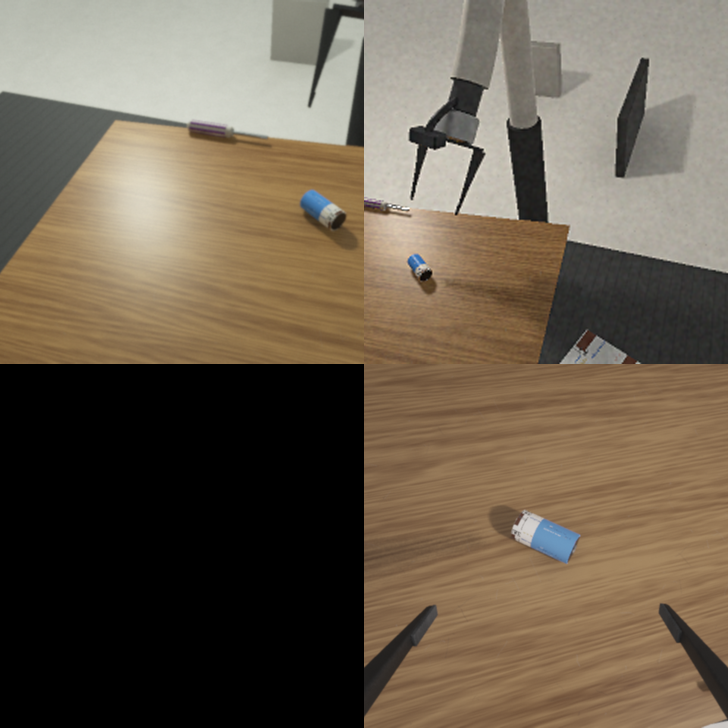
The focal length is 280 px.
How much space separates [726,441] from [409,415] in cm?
33.4

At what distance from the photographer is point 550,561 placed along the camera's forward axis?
0.769 feet

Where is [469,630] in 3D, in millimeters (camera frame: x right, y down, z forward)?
(-57, 63, 213)

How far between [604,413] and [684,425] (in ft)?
0.29

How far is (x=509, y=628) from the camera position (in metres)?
0.21

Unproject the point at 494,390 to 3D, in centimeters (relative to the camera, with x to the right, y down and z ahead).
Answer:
(-5.7, -17.3, 31.5)

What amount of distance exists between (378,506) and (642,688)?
262mm

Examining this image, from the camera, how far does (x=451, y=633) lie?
0.696 ft

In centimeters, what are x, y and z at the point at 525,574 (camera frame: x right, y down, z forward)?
(-1.7, 2.3, 23.0)

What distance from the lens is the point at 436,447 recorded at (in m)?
0.28

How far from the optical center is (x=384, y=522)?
0.816ft

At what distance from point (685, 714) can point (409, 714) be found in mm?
188

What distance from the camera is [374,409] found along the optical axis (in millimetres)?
300

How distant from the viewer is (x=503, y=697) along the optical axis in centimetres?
19.5

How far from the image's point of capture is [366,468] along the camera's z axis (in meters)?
0.27

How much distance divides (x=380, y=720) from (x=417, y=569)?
0.10m

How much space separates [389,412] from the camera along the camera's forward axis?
299mm

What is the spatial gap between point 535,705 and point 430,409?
29.7cm

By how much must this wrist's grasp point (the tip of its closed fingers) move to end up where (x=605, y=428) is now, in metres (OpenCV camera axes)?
(0.062, -0.152, 0.173)
